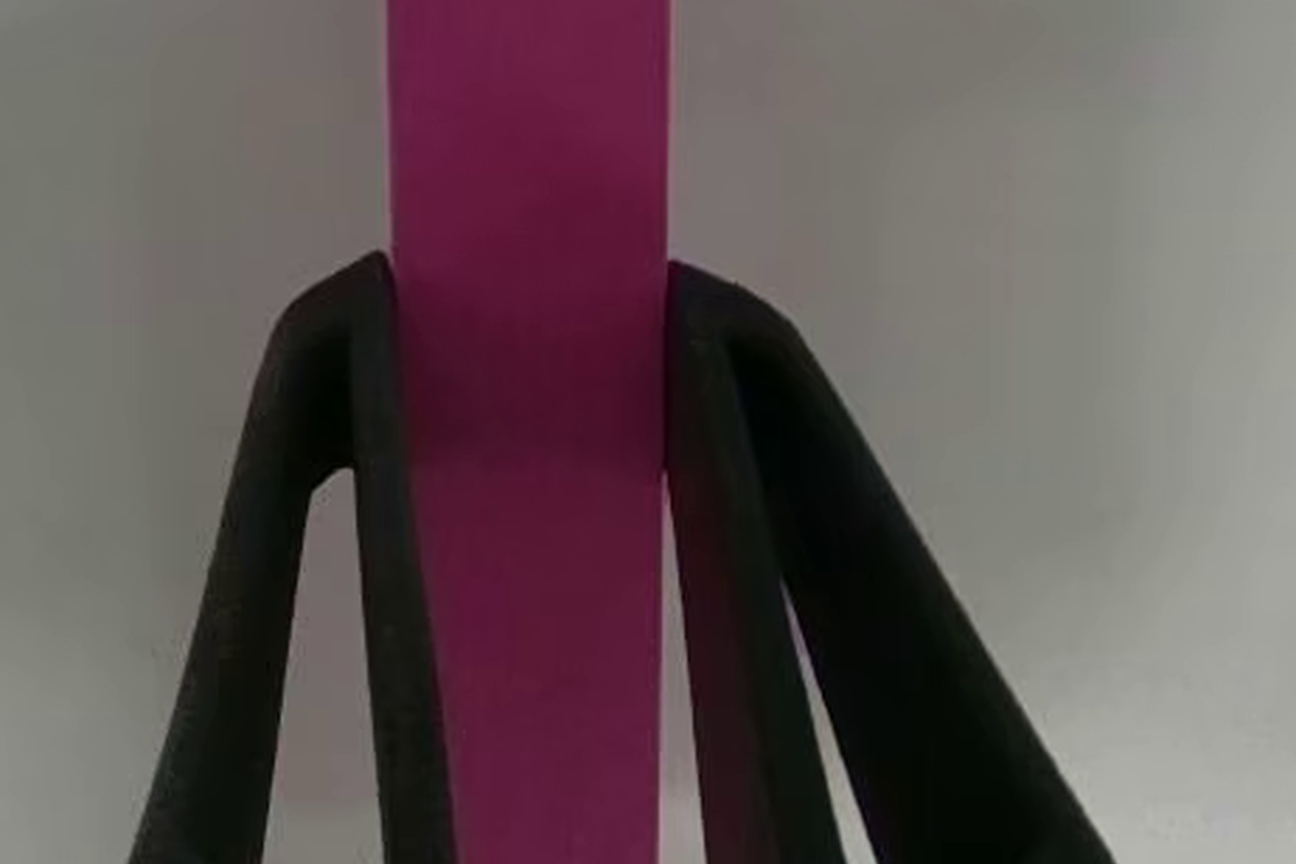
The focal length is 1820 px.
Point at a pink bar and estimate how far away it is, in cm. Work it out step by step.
Location: (528, 245)
Edge pixels: (394, 276), (666, 276)
Apparent span = 666 - 394 = 272 px
True span: about 1.7 cm
Distance = focal length * true span / apparent span = 1820 * 1.7 / 272 = 11.4 cm
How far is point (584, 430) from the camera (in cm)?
11.9
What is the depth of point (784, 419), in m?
0.110
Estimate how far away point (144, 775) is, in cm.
15.6
